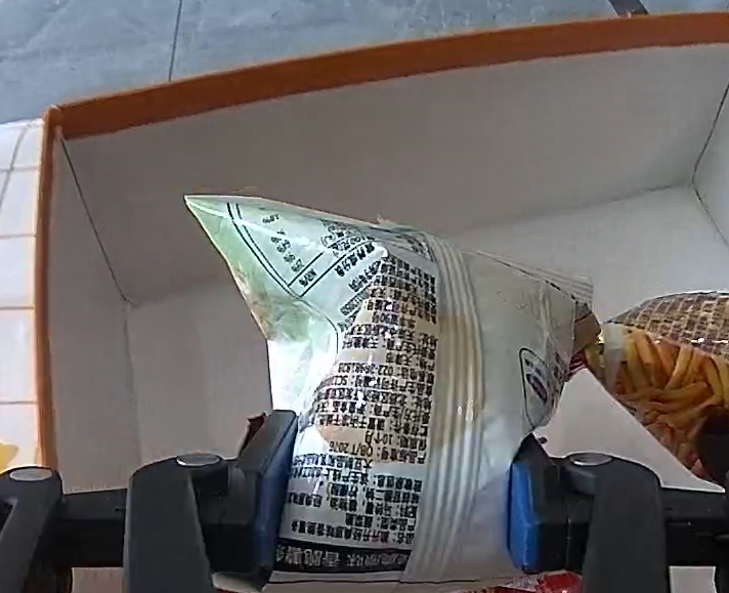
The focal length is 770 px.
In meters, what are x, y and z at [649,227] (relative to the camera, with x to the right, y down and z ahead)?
(0.140, -0.033, 0.357)

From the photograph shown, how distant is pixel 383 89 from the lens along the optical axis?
0.272m

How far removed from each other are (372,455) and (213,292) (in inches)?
9.12

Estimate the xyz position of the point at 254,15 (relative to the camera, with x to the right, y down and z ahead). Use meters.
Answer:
(-0.182, -0.451, 1.171)

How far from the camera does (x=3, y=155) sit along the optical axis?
0.392 meters

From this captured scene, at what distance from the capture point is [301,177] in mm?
297

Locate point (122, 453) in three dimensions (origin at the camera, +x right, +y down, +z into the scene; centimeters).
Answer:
(-8.4, 5.5, 25.3)

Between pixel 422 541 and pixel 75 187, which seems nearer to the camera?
pixel 422 541

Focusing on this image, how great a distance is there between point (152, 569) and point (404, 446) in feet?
0.159

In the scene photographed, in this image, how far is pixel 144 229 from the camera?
0.975ft

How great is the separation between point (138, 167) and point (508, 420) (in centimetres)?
19.6

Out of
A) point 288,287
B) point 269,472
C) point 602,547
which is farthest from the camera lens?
point 288,287

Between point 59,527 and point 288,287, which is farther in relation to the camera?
point 288,287

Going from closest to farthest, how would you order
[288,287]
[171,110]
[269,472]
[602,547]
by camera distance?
[602,547] < [269,472] < [288,287] < [171,110]

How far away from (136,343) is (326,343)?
211 millimetres

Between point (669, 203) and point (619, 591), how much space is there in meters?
0.331

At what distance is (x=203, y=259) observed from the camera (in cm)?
32.1

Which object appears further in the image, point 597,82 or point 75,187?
point 597,82

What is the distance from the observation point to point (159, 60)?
3.628ft

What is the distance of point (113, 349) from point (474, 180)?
6.55 inches

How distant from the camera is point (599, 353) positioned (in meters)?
0.183

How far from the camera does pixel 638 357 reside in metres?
0.182

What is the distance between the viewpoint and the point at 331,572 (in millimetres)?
113
